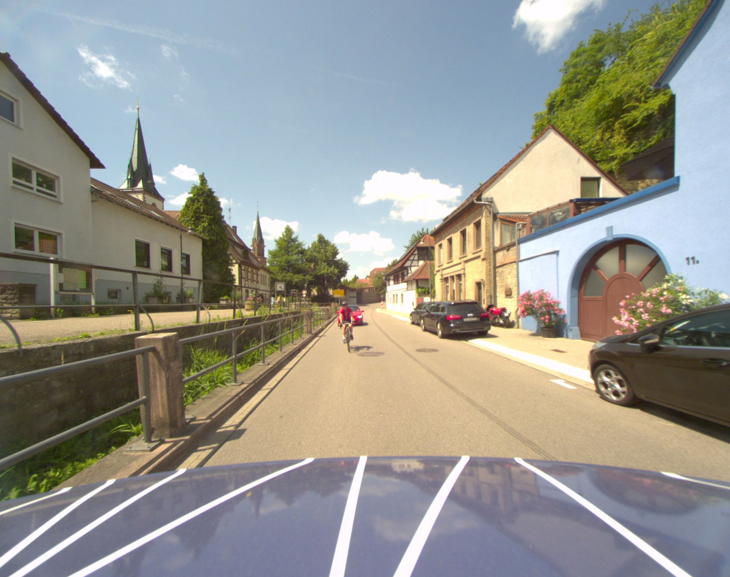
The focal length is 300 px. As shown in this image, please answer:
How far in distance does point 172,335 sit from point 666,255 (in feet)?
35.5

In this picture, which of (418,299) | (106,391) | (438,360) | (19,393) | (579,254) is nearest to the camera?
(19,393)

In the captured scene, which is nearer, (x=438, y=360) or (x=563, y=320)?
(x=438, y=360)

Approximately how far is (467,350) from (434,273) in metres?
16.7

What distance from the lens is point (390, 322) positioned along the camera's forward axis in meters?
22.6

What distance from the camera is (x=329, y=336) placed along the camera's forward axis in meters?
14.9

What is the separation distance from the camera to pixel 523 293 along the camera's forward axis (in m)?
13.1

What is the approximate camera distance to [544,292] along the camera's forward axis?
37.9 feet

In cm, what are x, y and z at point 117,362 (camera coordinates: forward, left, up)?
(416, 346, -104)

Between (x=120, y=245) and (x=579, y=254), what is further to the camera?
(x=120, y=245)

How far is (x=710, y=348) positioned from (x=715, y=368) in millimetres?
551

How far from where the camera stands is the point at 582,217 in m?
9.72

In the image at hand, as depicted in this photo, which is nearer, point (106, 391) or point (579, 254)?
point (106, 391)

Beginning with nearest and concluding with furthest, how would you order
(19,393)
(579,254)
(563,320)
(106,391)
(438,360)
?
(19,393), (106,391), (438,360), (579,254), (563,320)

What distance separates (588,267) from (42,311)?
16660 mm

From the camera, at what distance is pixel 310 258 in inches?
2299

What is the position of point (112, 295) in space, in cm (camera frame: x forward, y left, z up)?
(1796, 1504, -45)

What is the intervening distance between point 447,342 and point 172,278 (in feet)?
72.0

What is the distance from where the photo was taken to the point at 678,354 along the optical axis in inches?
134

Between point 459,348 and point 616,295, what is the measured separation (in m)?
4.71

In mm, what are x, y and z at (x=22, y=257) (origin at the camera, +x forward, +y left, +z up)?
(12804, 14480, 1274)

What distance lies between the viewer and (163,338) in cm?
530

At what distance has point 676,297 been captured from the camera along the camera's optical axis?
633 cm
